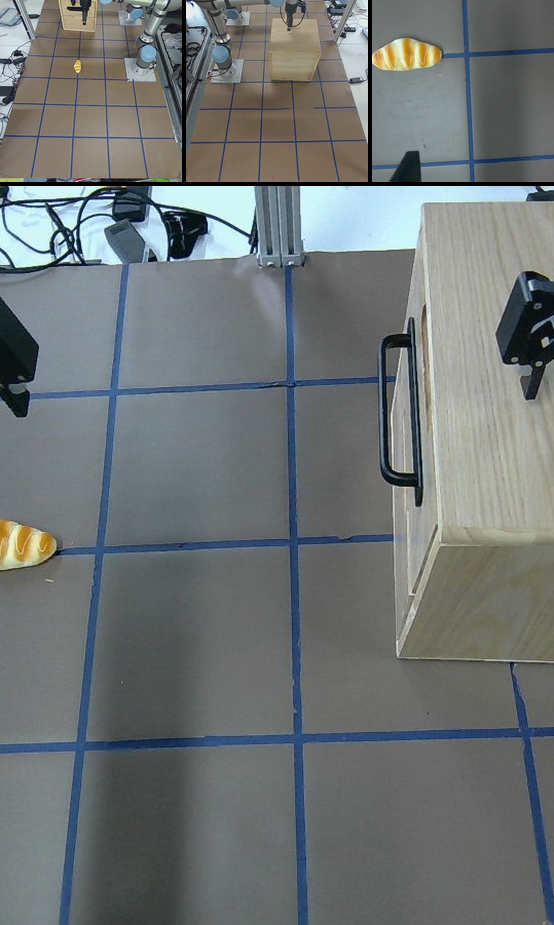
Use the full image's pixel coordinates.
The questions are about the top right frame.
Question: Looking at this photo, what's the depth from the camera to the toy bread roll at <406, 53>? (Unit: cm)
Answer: The toy bread roll at <406, 53> sits about 47.0 cm away.

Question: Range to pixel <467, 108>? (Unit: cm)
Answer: Its depth is about 52.1 cm.

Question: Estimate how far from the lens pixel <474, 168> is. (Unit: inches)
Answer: It's roughly 21.5 in from the lens.

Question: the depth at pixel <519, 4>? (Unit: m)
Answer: Depth: 0.482 m.

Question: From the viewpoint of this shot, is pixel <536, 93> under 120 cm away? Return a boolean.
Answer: true

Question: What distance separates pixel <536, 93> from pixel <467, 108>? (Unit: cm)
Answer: 15.0 cm

